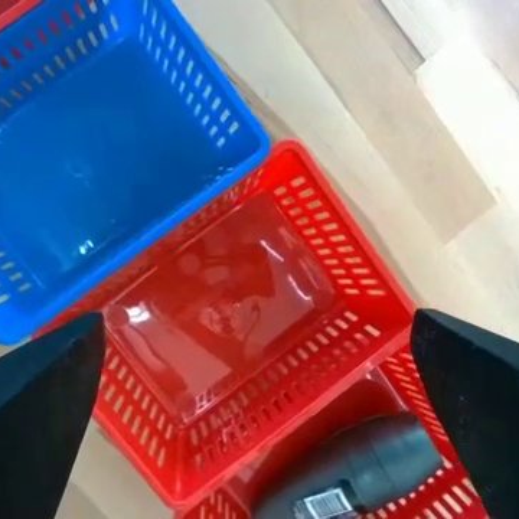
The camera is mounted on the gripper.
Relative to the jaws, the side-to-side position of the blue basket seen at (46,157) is 4 inches to the left.
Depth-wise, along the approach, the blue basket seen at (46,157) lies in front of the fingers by 6 inches.
